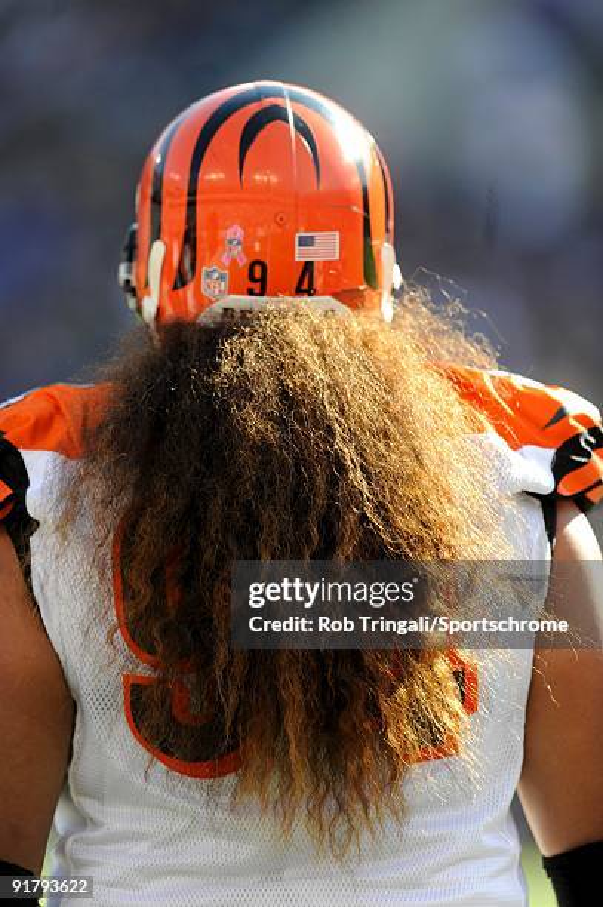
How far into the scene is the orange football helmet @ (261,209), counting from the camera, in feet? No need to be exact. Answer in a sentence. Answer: In this image, the depth of the orange football helmet @ (261,209) is roughly 5 feet.
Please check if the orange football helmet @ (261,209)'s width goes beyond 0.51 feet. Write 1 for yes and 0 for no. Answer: 1
